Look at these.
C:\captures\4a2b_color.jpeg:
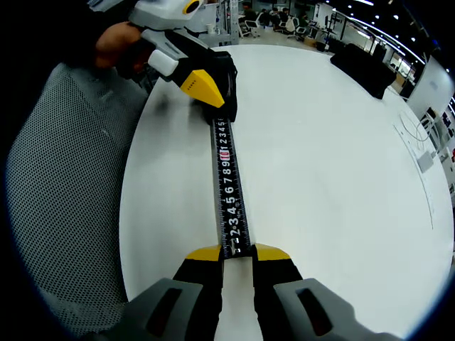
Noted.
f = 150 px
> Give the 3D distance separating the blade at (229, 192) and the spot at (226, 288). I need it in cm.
approx. 9.0 centimeters
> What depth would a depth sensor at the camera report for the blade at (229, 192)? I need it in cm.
approx. 13.6 centimeters
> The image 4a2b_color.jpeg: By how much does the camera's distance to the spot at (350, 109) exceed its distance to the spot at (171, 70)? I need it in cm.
approx. 9.4 centimeters
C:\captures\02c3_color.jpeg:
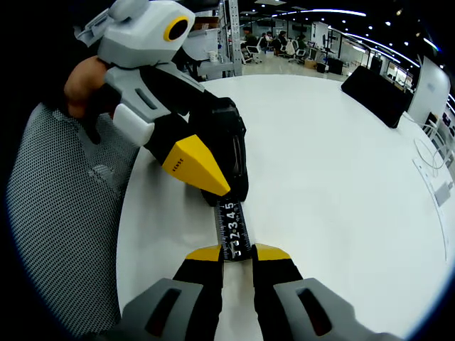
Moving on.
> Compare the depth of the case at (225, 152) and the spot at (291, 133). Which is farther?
the spot at (291, 133)
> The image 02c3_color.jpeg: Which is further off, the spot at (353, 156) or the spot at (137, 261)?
the spot at (353, 156)
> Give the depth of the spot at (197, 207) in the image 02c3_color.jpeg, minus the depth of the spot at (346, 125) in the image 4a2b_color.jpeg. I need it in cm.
-4.0 centimeters
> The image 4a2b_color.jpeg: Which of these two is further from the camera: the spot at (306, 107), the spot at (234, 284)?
the spot at (306, 107)
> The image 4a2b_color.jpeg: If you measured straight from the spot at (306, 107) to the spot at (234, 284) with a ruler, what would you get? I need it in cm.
approx. 25.6 centimeters
